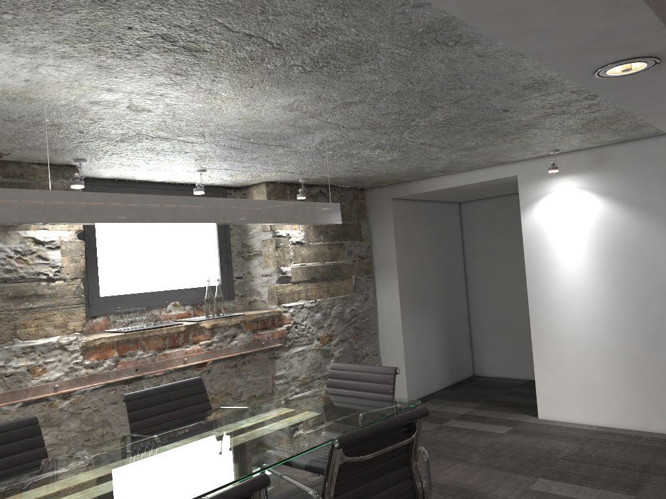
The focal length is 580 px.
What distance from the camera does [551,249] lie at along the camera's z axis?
466cm

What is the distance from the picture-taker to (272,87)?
7.72 feet

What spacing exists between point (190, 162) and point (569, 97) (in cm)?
230

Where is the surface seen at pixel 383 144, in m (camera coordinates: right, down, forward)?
(0.32, -0.67, 3.69)

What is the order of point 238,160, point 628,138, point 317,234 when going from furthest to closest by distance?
point 317,234 > point 628,138 > point 238,160

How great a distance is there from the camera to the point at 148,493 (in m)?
1.89

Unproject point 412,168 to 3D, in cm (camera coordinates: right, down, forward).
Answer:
(65, -67, 478)

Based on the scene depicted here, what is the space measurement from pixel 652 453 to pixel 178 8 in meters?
3.92

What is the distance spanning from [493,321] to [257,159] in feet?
12.3

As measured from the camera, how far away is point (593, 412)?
4.49 m

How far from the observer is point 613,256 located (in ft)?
14.3

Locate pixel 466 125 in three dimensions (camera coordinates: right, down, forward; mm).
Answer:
(772, -715, 3330)

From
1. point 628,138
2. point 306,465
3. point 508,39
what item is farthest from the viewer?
point 628,138

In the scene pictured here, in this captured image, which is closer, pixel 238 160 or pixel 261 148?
pixel 261 148

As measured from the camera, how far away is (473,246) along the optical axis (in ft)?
21.7

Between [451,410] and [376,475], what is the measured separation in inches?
129

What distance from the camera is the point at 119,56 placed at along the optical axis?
191 centimetres

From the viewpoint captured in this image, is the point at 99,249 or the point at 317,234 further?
the point at 317,234

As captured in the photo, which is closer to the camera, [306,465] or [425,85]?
[425,85]

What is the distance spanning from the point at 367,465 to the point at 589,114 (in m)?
2.38

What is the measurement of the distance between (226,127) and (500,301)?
4397 millimetres

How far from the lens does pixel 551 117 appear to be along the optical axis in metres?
3.28

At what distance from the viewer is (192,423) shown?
2.73 metres
